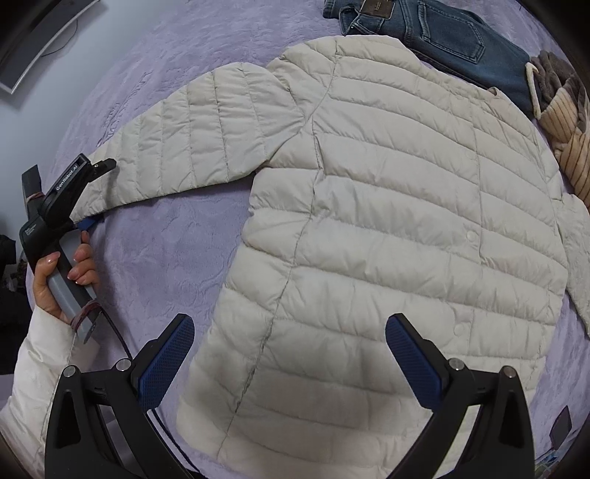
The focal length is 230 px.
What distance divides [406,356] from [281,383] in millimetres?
106

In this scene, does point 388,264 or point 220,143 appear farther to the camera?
point 220,143

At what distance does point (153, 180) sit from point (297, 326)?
21.5 cm

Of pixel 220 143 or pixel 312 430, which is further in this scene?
pixel 220 143

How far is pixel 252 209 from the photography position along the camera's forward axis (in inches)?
7.51

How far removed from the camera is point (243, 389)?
0.508 ft

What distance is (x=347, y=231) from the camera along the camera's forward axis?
16.4cm

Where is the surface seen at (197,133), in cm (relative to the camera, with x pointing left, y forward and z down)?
(9.8, 20.4, -12.5)

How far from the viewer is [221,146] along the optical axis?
0.650 ft

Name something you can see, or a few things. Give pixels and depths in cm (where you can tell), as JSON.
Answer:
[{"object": "dark phone", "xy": [560, 427]}, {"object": "cream quilted puffer jacket", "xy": [387, 228], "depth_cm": 15.9}, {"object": "purple blanket", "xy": [166, 258], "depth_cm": 20.7}]

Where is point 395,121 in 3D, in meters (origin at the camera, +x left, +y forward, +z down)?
(-0.100, 0.171, -0.122)

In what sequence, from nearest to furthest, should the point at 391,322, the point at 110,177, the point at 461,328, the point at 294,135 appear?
the point at 391,322 < the point at 461,328 < the point at 294,135 < the point at 110,177

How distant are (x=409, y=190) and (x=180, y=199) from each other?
0.219 m

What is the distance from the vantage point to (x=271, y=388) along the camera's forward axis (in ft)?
0.498

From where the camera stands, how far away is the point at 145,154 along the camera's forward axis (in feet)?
0.709

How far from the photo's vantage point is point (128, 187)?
219 mm

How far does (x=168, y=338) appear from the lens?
0.085 metres

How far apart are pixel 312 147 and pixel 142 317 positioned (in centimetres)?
24.4
